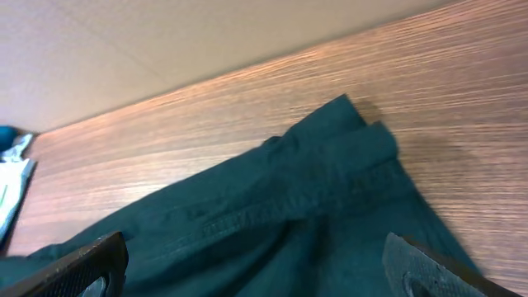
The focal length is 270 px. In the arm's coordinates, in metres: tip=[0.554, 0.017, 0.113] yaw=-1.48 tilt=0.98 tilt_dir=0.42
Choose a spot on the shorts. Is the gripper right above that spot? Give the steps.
Shorts: pixel (280, 223)
Where the gripper would land: (335, 266)
Gap right in the image ≈ -0.038 m
Gap up in the image ≈ 0.033 m
Image right, in the arm's axes = (cos(yaw), sin(yaw)) = (cos(-1.48), sin(-1.48)) = (0.091, -0.996)
Image up, in the arm's axes = (-sin(yaw), cos(yaw)) = (0.996, 0.091)
Move = gap right × image right + gap up × image up = -0.038 × (0.091, -0.996) + 0.033 × (0.996, 0.091) = (0.029, 0.041) m
Target = tip + move = (0.554, 0.017) + (0.029, 0.041) = (0.583, 0.058) m
Length of the move = √(0.029² + 0.041²) = 0.050 m
Lined up (within 0.02 m)? 0.050 ≥ 0.02, so no
